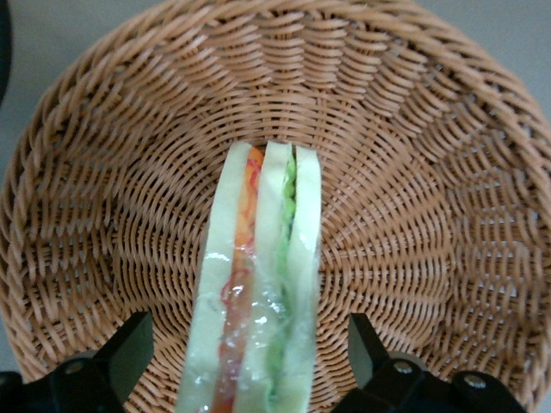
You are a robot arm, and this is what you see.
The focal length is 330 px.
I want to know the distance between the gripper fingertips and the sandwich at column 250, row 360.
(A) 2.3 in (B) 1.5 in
(B)
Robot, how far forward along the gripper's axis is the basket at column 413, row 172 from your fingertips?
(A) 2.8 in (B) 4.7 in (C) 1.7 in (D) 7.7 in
(C)
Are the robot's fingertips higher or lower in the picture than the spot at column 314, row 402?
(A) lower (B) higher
(B)
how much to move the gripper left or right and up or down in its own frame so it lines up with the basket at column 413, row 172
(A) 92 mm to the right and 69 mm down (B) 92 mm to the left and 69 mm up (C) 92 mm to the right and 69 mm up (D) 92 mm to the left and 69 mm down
(C)
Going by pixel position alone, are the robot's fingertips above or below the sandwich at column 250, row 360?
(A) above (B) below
(A)
